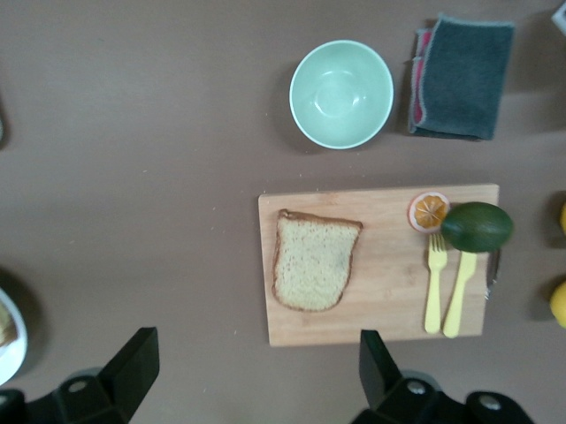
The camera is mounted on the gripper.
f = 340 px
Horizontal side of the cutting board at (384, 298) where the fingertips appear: left
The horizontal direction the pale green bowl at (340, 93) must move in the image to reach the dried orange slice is right.
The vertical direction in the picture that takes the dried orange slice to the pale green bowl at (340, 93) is up.
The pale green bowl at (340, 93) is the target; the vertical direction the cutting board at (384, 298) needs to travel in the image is up.
